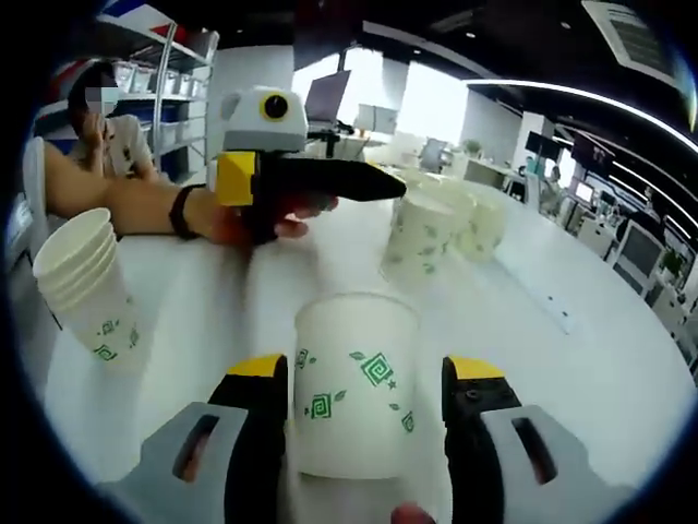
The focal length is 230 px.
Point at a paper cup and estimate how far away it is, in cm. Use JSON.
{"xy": [425, 223], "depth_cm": 20.1}
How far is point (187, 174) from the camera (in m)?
2.571
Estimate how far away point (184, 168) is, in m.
2.520
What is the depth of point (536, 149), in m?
2.701
